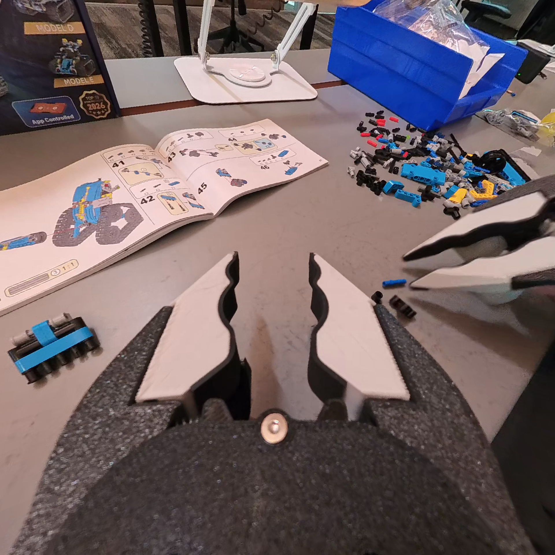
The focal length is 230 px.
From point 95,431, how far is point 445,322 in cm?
25.3

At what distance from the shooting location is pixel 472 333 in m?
0.212

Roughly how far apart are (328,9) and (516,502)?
17.140 feet

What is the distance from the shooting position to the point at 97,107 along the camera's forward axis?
0.929 feet

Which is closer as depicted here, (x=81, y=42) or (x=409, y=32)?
(x=81, y=42)

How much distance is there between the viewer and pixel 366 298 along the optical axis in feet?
0.317

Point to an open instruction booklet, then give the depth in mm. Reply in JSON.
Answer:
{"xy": [144, 192], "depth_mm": 221}

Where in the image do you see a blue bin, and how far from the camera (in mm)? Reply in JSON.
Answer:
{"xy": [420, 63], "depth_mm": 368}

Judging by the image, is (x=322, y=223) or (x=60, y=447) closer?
(x=60, y=447)

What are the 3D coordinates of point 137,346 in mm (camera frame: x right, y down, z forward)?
(-45, 22, 75)

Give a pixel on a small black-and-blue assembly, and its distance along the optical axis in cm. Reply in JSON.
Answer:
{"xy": [52, 348], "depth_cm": 14.7}

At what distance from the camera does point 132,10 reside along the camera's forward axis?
2.463 m

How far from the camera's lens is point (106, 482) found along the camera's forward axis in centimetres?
4.4

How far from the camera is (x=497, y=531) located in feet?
0.135

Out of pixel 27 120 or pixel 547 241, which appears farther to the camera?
pixel 27 120

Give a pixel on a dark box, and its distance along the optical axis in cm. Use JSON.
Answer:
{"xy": [51, 60], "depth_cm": 23.2}

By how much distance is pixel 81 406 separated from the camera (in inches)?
2.38

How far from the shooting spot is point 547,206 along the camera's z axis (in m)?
0.172

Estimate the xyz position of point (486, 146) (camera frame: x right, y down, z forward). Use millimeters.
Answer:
(375, -235, 418)

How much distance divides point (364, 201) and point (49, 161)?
0.352m

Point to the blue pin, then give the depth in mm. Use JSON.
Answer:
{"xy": [393, 282], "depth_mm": 222}

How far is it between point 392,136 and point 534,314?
31.0cm
